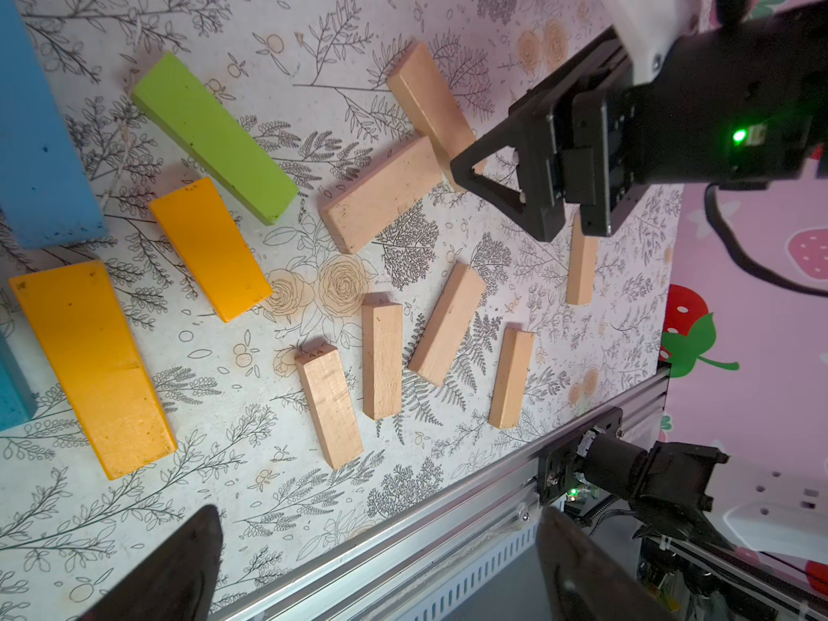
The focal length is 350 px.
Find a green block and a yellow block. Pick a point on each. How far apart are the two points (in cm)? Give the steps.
Green block: pixel (172, 97), depth ≈ 15.2 cm
Yellow block: pixel (72, 308), depth ≈ 14.2 cm
Gap in the image plane ≈ 9.4 cm
Depth gap = 15.2 − 14.2 = 1.0 cm
Distance = √(gap in the image plane² + depth gap²) = √(9.4² + 1.0²) = 9.5 cm
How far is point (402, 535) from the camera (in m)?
0.295
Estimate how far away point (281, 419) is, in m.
0.217
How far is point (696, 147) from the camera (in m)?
0.138
